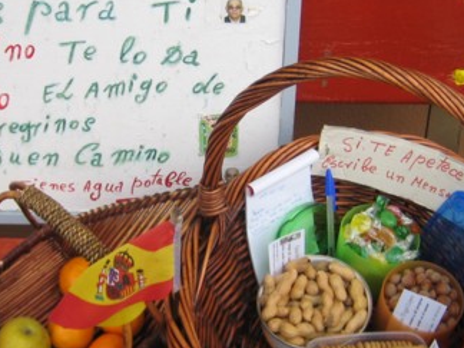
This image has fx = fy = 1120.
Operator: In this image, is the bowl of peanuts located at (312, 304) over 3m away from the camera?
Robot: No.
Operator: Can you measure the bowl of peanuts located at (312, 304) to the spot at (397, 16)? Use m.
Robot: Somewhere around 0.36m.
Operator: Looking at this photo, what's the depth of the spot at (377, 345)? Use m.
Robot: The spot at (377, 345) sits about 1.14m away.
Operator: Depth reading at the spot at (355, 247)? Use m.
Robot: 1.25m, roughly.
